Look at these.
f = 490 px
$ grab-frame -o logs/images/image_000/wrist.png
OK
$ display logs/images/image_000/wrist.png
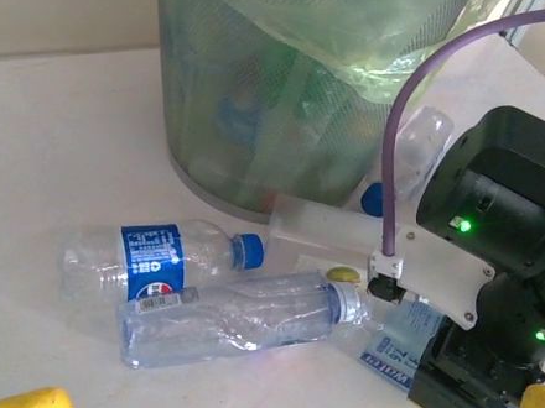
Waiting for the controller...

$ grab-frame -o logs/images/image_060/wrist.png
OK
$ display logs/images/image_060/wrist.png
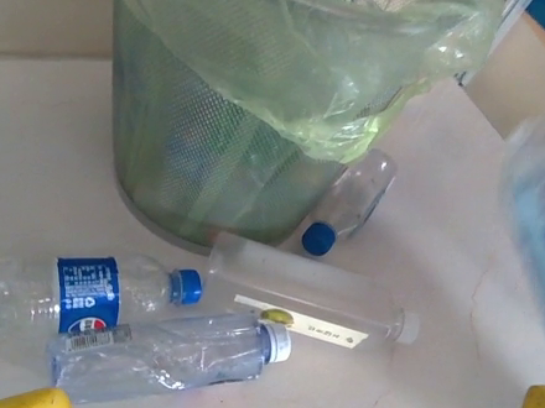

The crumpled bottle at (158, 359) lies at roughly 34.8 cm from the camera.
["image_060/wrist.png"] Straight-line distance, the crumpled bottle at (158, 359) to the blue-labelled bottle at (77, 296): 7.3 cm.
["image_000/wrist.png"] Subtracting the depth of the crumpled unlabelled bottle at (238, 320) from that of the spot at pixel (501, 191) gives -13.9 cm.
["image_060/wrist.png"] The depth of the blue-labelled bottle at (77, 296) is 35.2 cm.
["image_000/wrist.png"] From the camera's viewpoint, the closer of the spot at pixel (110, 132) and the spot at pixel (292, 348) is the spot at pixel (292, 348).
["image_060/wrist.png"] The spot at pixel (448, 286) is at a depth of 54.7 cm.
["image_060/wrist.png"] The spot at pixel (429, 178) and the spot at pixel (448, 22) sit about 41.0 cm from each other.
